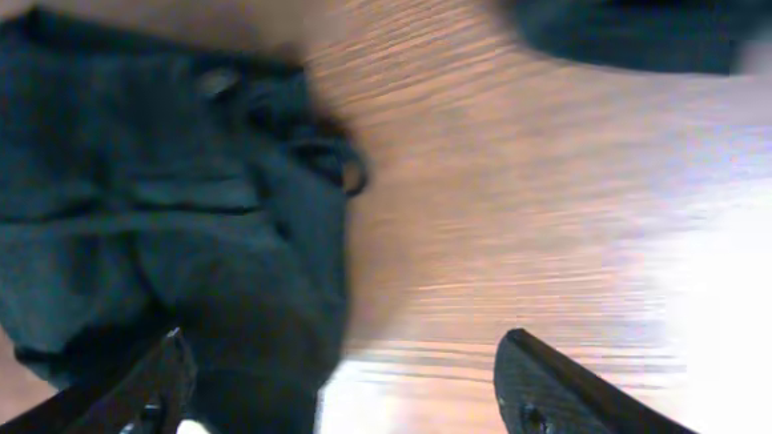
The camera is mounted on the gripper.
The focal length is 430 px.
Give the distance from the end effector fingertips to the black garment at x=135, y=196. (in centimeters) No need to be exact. Format: JSON -> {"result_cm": 15}
